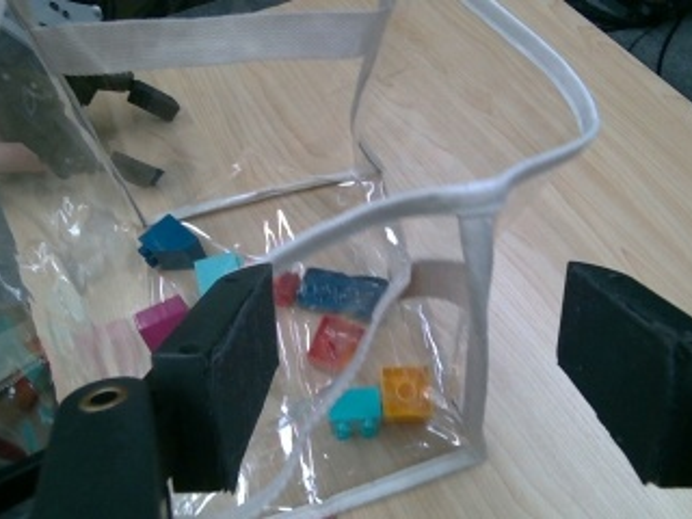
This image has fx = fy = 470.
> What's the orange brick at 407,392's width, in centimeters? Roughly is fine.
3 cm or so.
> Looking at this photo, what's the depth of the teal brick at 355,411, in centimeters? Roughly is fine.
The camera is 28 cm from the teal brick at 355,411.
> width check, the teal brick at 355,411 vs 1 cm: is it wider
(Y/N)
Y.
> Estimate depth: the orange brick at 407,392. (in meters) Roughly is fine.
Its depth is about 0.30 m.
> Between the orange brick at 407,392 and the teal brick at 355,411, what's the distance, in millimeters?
Straight line: 36 mm.
